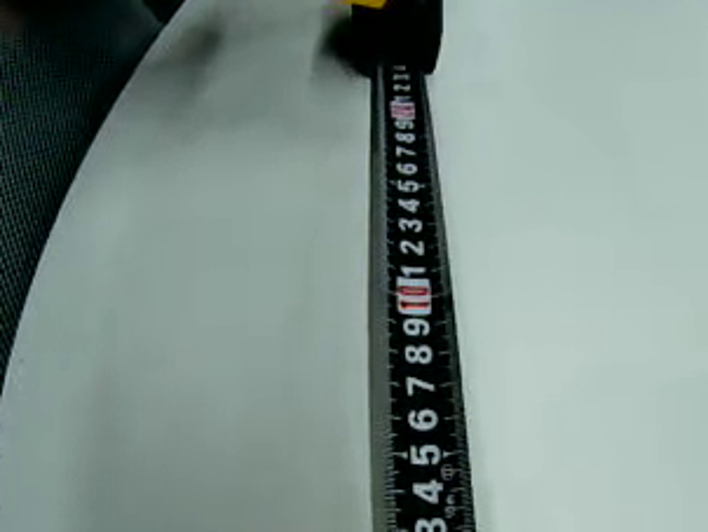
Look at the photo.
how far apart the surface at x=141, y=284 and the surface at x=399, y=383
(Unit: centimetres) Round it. 11 cm
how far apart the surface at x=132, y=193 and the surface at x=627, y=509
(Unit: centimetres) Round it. 23 cm
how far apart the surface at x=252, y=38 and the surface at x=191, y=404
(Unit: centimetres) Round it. 24 cm
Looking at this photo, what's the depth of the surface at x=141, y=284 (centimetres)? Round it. 18 cm
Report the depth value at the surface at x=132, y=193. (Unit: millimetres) 211 mm
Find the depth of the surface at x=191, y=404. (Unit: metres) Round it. 0.15 m
